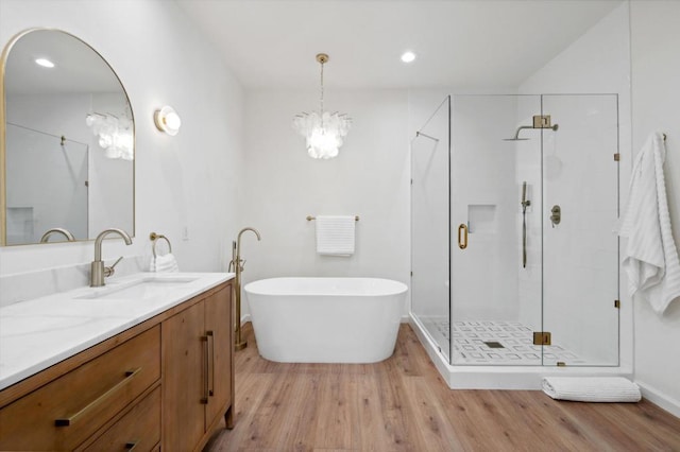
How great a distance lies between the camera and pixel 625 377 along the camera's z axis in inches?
82.4

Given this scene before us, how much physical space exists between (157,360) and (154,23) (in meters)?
1.92

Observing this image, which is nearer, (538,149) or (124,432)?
(124,432)

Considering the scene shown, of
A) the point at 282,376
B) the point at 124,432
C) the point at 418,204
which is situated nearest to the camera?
the point at 124,432

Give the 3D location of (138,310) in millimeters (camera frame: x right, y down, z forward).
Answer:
(-610, 256, 948)

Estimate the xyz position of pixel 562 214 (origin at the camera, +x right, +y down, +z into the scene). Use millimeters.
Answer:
(1636, -82, 2299)

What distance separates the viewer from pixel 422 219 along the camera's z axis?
3.09m

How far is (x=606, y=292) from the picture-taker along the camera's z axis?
7.37ft

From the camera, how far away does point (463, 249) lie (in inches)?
92.0

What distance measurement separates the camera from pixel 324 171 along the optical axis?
3.50 metres

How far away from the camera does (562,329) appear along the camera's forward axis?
7.48ft

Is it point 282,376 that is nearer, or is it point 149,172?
point 149,172

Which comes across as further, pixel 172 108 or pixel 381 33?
pixel 381 33

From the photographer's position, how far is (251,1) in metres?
2.10

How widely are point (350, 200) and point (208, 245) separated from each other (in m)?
1.57

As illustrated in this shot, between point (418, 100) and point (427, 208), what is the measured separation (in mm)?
1346

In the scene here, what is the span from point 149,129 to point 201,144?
0.63 meters

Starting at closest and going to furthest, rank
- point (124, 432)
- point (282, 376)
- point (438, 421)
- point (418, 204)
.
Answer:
1. point (124, 432)
2. point (438, 421)
3. point (282, 376)
4. point (418, 204)

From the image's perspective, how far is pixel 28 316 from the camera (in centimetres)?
88

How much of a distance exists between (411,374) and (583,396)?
1046mm

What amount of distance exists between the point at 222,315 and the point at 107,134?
1.04 m

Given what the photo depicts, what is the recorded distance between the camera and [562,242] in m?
2.30

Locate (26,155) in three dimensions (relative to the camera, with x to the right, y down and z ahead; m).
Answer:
(-1.14, -0.26, 1.13)
